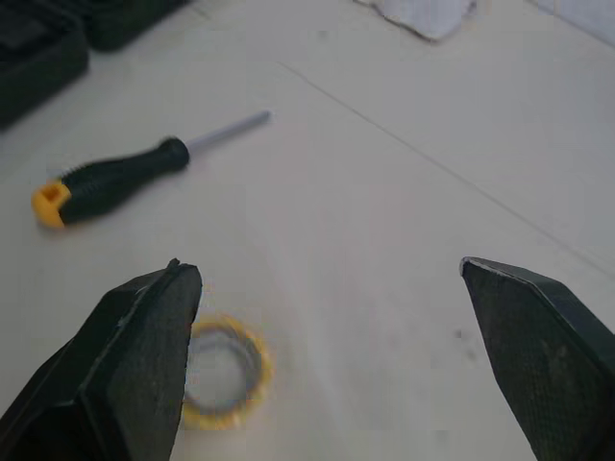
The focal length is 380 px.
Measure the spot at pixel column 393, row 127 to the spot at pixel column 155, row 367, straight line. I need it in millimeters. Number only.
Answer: 267
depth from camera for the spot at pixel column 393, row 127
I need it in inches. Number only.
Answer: 11.6
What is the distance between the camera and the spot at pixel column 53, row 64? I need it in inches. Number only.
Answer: 9.1
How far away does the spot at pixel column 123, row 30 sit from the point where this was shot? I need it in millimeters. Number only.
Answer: 273
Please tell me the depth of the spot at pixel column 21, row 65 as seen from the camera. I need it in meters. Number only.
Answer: 0.215
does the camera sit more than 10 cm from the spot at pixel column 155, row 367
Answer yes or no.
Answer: no
